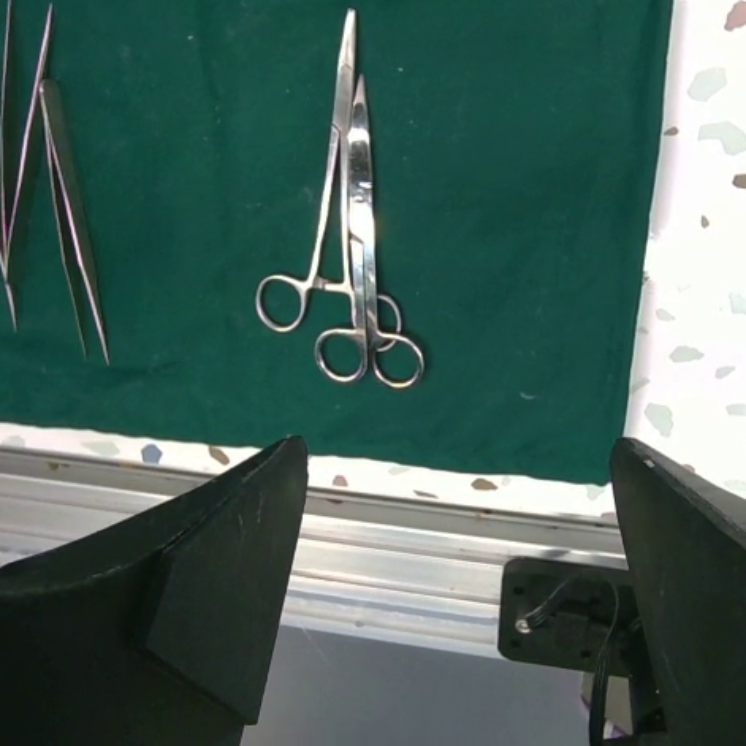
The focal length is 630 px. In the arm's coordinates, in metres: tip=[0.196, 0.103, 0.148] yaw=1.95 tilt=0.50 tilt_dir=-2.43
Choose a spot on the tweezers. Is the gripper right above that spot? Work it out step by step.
Tweezers: at (68, 211)
Where the gripper would land: (516, 295)
Offset right in the picture ≈ -0.211 m
Offset up in the picture ≈ 0.032 m
Picture right, in the arm's axes = (cos(yaw), sin(yaw)) = (cos(1.95), sin(1.95)) = (-0.370, 0.929)
Picture up, in the arm's axes = (-sin(yaw), cos(yaw)) = (-0.929, -0.370)
Move = offset right × picture right + offset up × picture up = -0.211 × (-0.370, 0.929) + 0.032 × (-0.929, -0.370) = (0.048, -0.208) m
Goal = tip + move = (0.196, 0.103) + (0.048, -0.208) = (0.244, -0.105) m
Distance to move = √(0.048² + (-0.208)²) = 0.213 m
Lined up (within 0.02 m)? 0.213 ≥ 0.02, so no
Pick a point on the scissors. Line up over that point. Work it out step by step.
Scissors: at (347, 49)
Where the gripper would land: (516, 295)
Offset right in the picture ≈ -0.070 m
Offset up in the picture ≈ 0.098 m
Picture right, in the arm's axes = (cos(yaw), sin(yaw)) = (cos(1.95), sin(1.95)) = (-0.370, 0.929)
Picture up, in the arm's axes = (-sin(yaw), cos(yaw)) = (-0.929, -0.370)
Move = offset right × picture right + offset up × picture up = -0.070 × (-0.370, 0.929) + 0.098 × (-0.929, -0.370) = (-0.065, -0.101) m
Goal = tip + move = (0.196, 0.103) + (-0.065, -0.101) = (0.131, 0.002) m
Distance to move = √((-0.065)² + (-0.101)²) = 0.120 m
Lined up before moving (within 0.02 m)? 0.120 ≥ 0.02, so no
